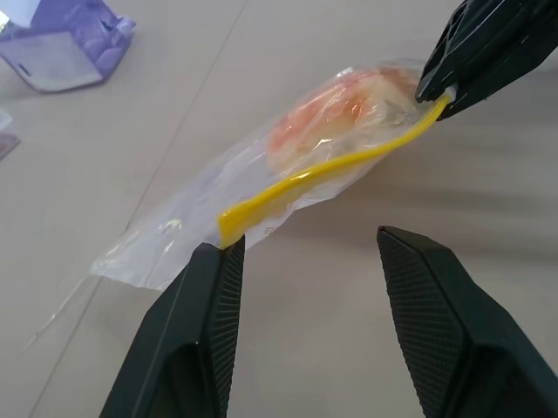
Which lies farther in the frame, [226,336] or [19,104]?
[19,104]

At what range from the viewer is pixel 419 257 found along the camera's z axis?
0.244 feet

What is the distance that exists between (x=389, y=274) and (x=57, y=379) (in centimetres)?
18.9

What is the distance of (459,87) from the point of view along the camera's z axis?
0.136m

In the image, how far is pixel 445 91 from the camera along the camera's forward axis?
13.5cm

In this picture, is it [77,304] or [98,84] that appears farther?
[98,84]

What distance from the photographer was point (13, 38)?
321mm

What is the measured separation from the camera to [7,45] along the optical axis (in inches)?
12.90

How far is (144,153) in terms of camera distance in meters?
0.276

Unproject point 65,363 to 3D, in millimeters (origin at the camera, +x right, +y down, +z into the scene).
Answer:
(-118, 85, 187)

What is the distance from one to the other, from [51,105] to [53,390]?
29.2 centimetres

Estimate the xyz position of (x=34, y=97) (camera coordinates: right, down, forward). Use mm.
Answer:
(-266, -125, 368)

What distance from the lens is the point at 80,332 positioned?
196 mm

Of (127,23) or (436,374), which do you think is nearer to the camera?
(436,374)

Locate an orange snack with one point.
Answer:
(326, 114)

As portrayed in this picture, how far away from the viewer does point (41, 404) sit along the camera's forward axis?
0.177m

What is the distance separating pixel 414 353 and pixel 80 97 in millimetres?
391

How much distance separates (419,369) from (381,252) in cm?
3.5
